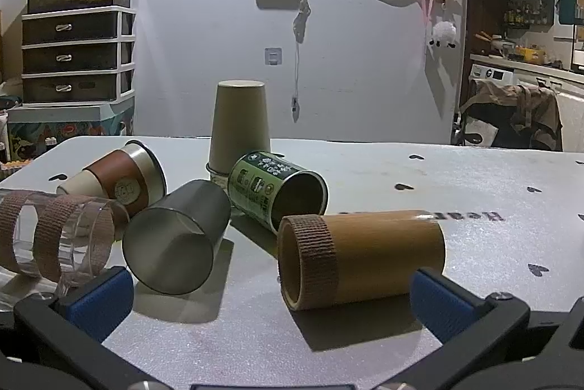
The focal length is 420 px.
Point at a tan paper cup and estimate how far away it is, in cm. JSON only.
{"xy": [237, 128], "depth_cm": 46.7}
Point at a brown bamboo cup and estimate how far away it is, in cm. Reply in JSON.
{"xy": [362, 257], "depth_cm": 28.6}
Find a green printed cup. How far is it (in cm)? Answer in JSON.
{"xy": [278, 189], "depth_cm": 38.7}
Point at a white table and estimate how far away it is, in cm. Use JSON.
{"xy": [469, 205], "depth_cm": 51.0}
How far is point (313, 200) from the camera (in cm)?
42.4
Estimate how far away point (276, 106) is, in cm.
136.2
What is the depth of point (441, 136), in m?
1.393
